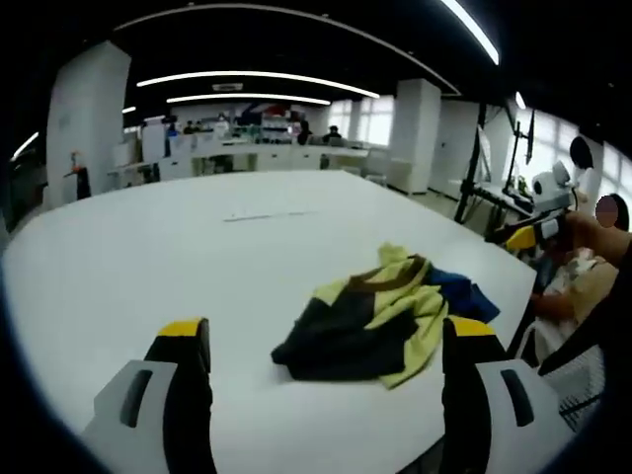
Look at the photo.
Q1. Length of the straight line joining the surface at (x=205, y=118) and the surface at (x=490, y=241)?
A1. approx. 614.3 cm

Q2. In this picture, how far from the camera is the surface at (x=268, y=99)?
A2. approx. 489.5 cm

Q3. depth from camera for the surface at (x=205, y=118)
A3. approx. 433.4 cm

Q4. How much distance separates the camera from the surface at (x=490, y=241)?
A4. approx. 53.4 cm

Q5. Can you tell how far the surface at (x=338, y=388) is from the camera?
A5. approx. 17.2 cm

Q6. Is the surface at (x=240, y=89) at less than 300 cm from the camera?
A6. no

